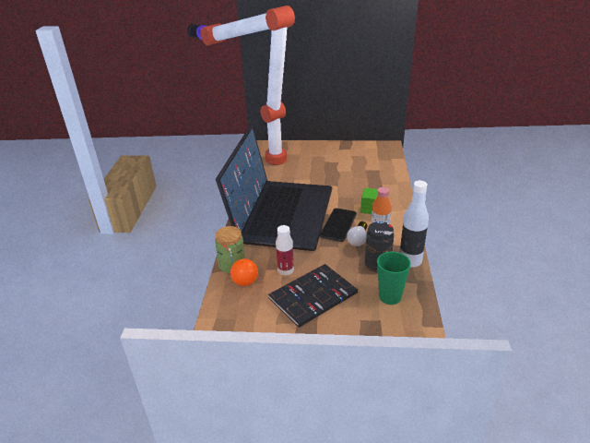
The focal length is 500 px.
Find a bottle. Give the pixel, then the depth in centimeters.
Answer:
(284, 251), 122.8 centimeters

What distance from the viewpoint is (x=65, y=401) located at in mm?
2053

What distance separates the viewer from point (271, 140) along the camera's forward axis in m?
1.705

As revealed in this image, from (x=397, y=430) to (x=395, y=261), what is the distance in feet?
1.370

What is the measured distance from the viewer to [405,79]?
5.679 feet

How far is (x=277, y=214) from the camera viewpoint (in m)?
1.473

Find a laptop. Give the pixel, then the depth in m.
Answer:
(269, 200), 1.535 m

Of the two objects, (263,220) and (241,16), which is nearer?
(263,220)

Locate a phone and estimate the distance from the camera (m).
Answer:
[338,224], 1.430 m

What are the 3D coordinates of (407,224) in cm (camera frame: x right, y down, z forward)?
(27.6, 0.8, 121.8)

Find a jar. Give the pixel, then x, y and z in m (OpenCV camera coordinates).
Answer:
(378,243), at (0.202, 0.052, 1.209)

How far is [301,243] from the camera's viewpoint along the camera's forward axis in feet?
4.460

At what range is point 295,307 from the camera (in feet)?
3.815

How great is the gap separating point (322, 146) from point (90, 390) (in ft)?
4.573

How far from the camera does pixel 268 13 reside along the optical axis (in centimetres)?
142.8

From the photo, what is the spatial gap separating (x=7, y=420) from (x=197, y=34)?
1670mm

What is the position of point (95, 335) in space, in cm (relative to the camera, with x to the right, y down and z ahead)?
(-93.5, 53.3, 233.8)

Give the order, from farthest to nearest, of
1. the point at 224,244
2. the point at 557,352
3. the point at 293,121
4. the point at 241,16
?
the point at 557,352 > the point at 293,121 > the point at 241,16 > the point at 224,244

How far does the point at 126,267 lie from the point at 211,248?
469mm

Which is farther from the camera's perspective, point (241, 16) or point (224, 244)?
point (241, 16)

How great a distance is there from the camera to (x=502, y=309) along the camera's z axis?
7.836 ft
